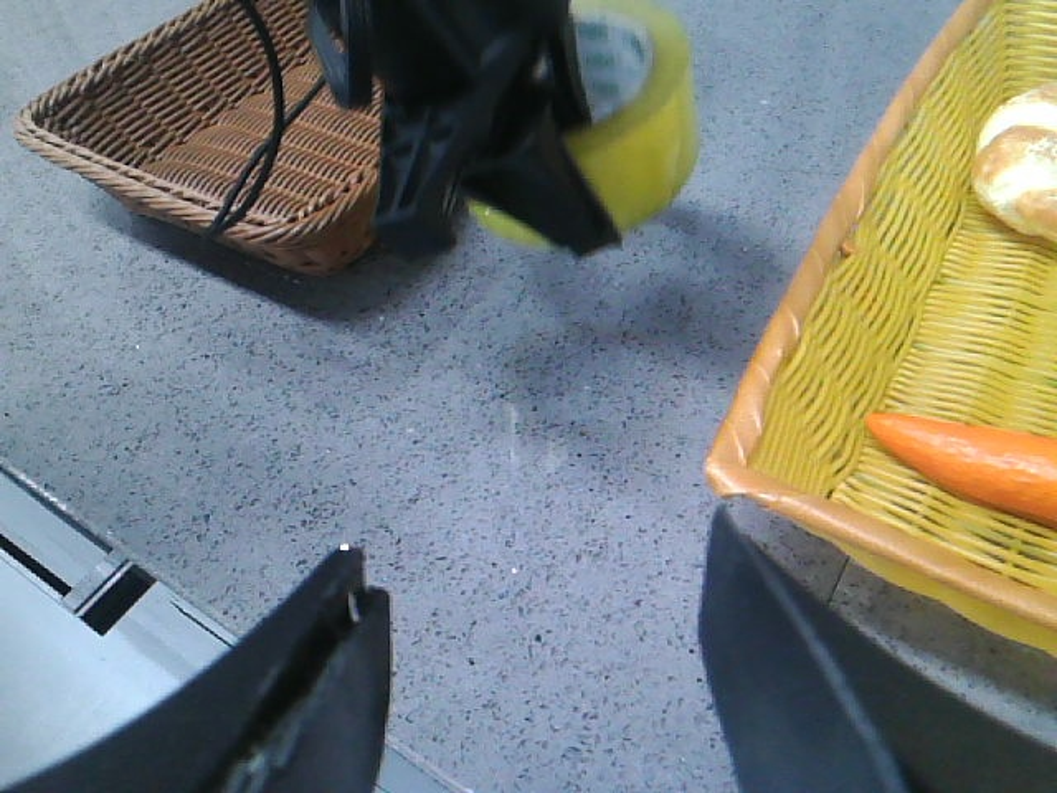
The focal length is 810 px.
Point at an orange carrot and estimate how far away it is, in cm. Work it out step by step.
Pixel: (1003, 470)
Edges: (957, 494), (972, 424)
Span in pixels = √((972 - 957)² + (494 - 424)²) = 72 px
Actual span ≈ 2.6 cm
Distance = focal length · actual span / span in pixels = 810 · 2.6 / 72 = 29.2 cm
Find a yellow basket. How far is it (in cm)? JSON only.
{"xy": [919, 306], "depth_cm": 38.0}
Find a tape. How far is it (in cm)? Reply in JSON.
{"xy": [636, 156], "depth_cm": 31.6}
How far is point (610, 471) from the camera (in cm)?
35.3
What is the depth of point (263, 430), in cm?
38.9
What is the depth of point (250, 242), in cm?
38.8
